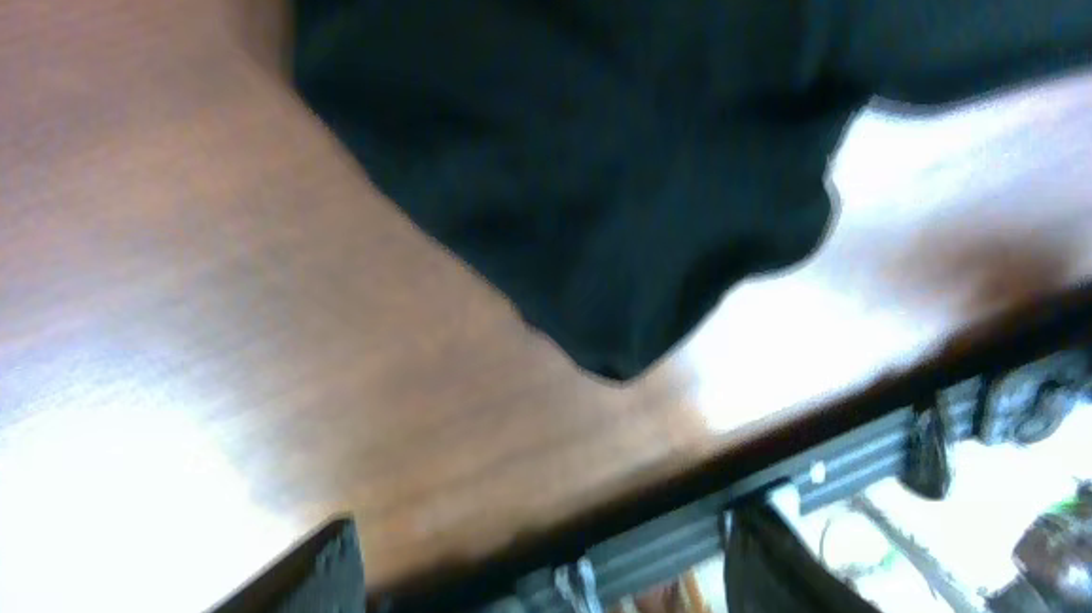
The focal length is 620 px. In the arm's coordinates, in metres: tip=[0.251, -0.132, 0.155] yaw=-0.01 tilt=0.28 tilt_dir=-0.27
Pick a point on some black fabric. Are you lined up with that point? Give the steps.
Black fabric: at (591, 127)
Where the gripper would land: (434, 209)
Gap right in the image ≈ 0.062 m
Gap up in the image ≈ 0.026 m
Image right, in the arm's axes = (cos(yaw), sin(yaw)) = (cos(-0.01), sin(-0.01)) = (1.000, -0.010)
Image up, in the arm's axes = (-sin(yaw), cos(yaw)) = (0.010, 1.000)
Move = gap right · image right + gap up · image up = 0.062 · (1.000, -0.010) + 0.026 · (0.010, 1.000) = (0.062, 0.025) m
Target = tip + move = (0.251, -0.132) + (0.062, 0.025) = (0.313, -0.107) m
Length of the move = √(0.062² + 0.025²) = 0.067 m
Lined up (within 0.02 m)? 0.067 ≥ 0.02, so no
